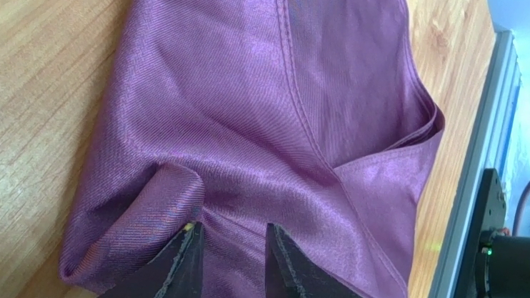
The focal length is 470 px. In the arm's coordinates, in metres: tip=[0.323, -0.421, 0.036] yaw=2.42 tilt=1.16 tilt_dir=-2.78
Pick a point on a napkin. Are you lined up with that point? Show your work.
Napkin: at (254, 98)
Where the gripper would land if it went straight down: (183, 233)
Error right in the picture ≈ 0.034 m
Error up in the picture ≈ 0.055 m
Picture right, in the arm's axes = (cos(yaw), sin(yaw)) = (cos(2.42), sin(2.42)) = (-0.751, 0.661)
Picture up, in the arm's axes = (-sin(yaw), cos(yaw)) = (-0.661, -0.751)
Move = error right · picture right + error up · picture up = 0.034 · (-0.751, 0.661) + 0.055 · (-0.661, -0.751) = (-0.062, -0.019) m
New position = tip + move = (0.323, -0.421) + (-0.062, -0.019) = (0.261, -0.440) m
Distance to move = √((-0.062)² + (-0.019)²) = 0.065 m
Lined up (within 0.02 m)? 0.065 ≥ 0.02, so no
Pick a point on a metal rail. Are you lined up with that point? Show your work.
Metal rail: at (468, 184)
Where the gripper would land if it went straight down: (183, 233)
Error right in the picture ≈ 0.352 m
Error up in the picture ≈ 0.035 m
Picture right, in the arm's axes = (cos(yaw), sin(yaw)) = (cos(2.42), sin(2.42)) = (-0.751, 0.661)
Picture up, in the arm's axes = (-sin(yaw), cos(yaw)) = (-0.661, -0.751)
Move = error right · picture right + error up · picture up = 0.352 · (-0.751, 0.661) + 0.035 · (-0.661, -0.751) = (-0.287, 0.206) m
New position = tip + move = (0.323, -0.421) + (-0.287, 0.206) = (0.036, -0.215) m
Distance to move = √((-0.287)² + 0.206²) = 0.353 m
Lined up (within 0.02 m)? 0.353 ≥ 0.02, so no
